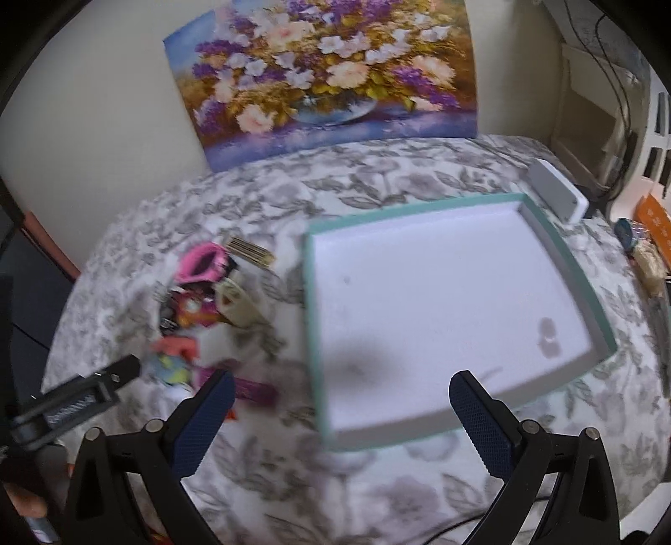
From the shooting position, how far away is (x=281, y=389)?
0.221 meters

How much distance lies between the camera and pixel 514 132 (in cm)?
39.9

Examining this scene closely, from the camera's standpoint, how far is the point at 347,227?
0.935 feet

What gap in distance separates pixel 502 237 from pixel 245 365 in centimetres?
32.1

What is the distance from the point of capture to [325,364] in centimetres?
22.3

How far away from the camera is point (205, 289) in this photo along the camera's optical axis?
0.265m

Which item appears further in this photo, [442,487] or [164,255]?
[164,255]

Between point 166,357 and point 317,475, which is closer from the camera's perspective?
point 317,475

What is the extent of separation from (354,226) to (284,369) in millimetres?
171

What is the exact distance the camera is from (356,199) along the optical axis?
338 mm

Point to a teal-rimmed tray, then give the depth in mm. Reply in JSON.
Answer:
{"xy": [313, 335], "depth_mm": 213}

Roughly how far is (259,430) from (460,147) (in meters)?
0.517

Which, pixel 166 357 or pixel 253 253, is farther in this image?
pixel 253 253

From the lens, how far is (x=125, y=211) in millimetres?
591

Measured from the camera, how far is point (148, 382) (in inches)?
9.78

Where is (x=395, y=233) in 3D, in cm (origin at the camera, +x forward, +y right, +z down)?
(28.8, 6.4, -7.1)

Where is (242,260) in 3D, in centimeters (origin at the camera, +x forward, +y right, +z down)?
(32.0, -12.8, -4.6)

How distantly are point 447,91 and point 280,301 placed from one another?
1.516 feet

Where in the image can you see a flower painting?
(327, 71)
